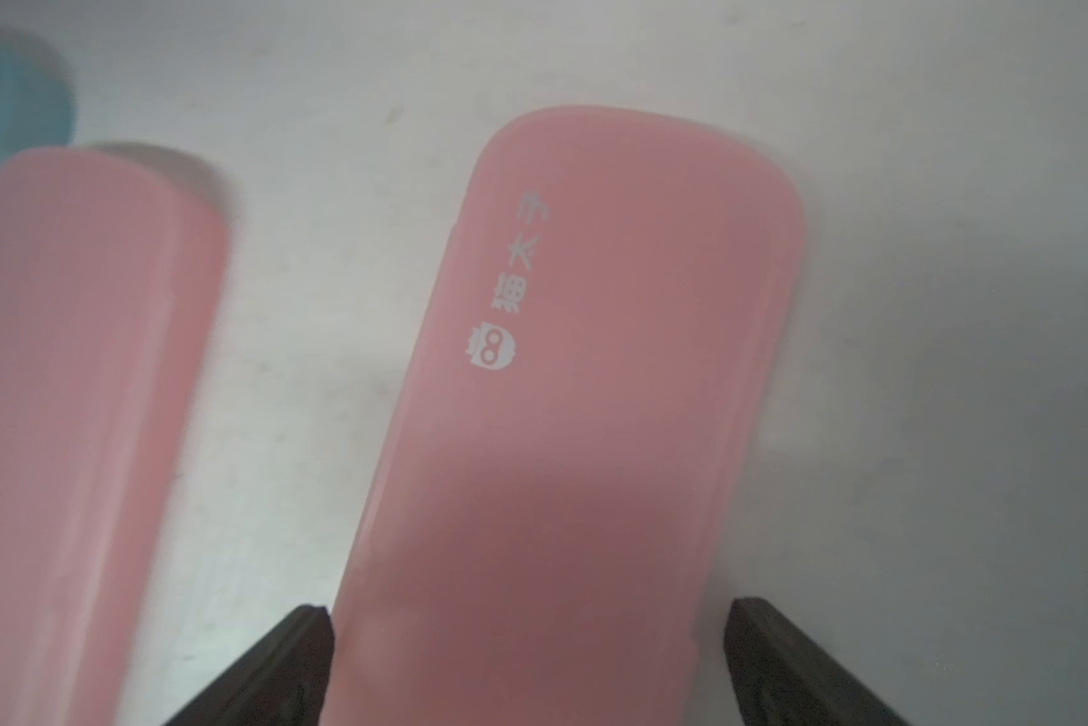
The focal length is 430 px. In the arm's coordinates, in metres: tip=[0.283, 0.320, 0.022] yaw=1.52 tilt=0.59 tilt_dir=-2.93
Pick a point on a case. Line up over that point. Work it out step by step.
Case: at (588, 370)
Spot straight below the gripper: (524, 597)
Error right in the image: about 0.016 m
Error up in the image: about 0.052 m
Image right, in the arm's axes = (cos(yaw), sin(yaw)) = (cos(1.52), sin(1.52)) = (0.051, 0.999)
Image up, in the arm's axes = (-sin(yaw), cos(yaw)) = (-0.999, 0.051)
Move = error right * image right + error up * image up = 0.016 * (0.051, 0.999) + 0.052 * (-0.999, 0.051) = (-0.051, 0.019) m
New position = tip + move = (0.283, 0.320) + (-0.051, 0.019) = (0.232, 0.339) m
Distance to move = sqrt((-0.051)^2 + 0.019^2) = 0.054 m
Lined up before moving (within 0.02 m)? 0.054 >= 0.02, so no
